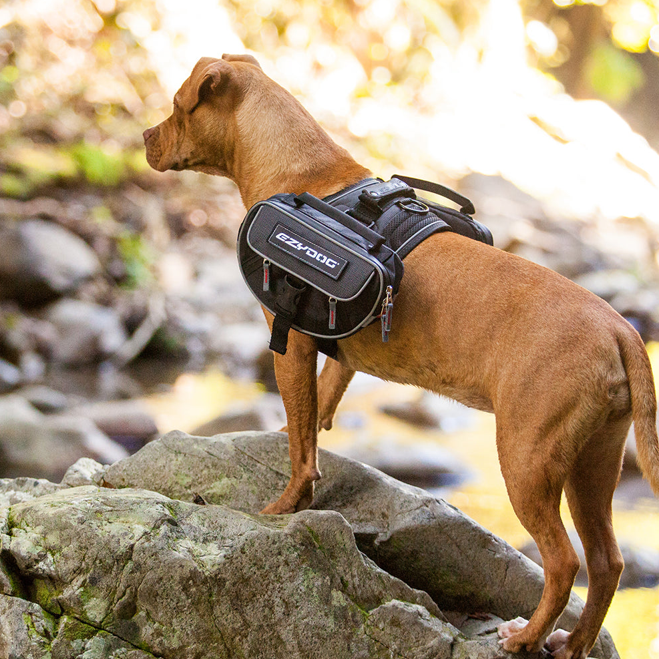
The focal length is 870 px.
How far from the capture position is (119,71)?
53.1ft

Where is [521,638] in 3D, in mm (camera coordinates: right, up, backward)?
(721, -1159, -3287)

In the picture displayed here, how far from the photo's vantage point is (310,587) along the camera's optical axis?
3273 millimetres

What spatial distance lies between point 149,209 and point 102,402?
5339 mm

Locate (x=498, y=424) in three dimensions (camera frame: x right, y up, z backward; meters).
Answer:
(0.61, -0.35, -3.17)

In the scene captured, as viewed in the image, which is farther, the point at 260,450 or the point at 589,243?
the point at 589,243

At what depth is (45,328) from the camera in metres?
10.8

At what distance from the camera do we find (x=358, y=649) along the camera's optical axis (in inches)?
128

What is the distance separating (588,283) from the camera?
618 inches

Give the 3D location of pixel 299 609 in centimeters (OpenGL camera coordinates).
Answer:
(-11, -103, -322)

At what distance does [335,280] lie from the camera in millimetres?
3311

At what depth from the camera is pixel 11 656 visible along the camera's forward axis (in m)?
2.89

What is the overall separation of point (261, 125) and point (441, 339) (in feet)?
4.33

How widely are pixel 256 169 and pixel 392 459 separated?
14.0 ft

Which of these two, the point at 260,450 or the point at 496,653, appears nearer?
the point at 496,653

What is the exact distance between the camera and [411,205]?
3.71 meters

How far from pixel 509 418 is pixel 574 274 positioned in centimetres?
1419

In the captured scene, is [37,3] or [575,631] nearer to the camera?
[575,631]

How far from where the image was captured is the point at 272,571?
324 cm

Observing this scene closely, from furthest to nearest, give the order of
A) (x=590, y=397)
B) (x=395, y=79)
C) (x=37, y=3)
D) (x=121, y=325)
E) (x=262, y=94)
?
(x=395, y=79) → (x=37, y=3) → (x=121, y=325) → (x=262, y=94) → (x=590, y=397)

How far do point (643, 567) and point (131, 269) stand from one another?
27.5 feet

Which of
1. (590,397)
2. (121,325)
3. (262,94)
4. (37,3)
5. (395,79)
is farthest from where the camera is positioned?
(395,79)

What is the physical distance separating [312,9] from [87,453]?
14235 millimetres
